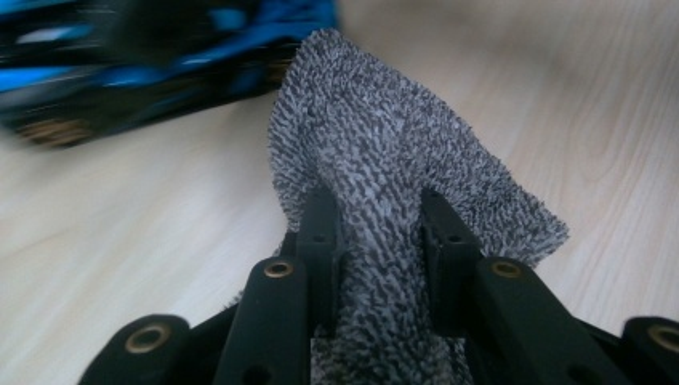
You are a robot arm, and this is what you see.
Question: Could you work out the distance between the grey knitted cloth near <377, 145> and the car near <144, 64>?
Answer: Approximately 0.083 meters.

Question: In this picture, how far from the camera is the grey knitted cloth near <377, 145>?
Answer: Roughly 0.087 meters.

Question: distance the spot at <140, 32> and the spot at <486, 101>
Answer: My estimate is 0.142 meters.

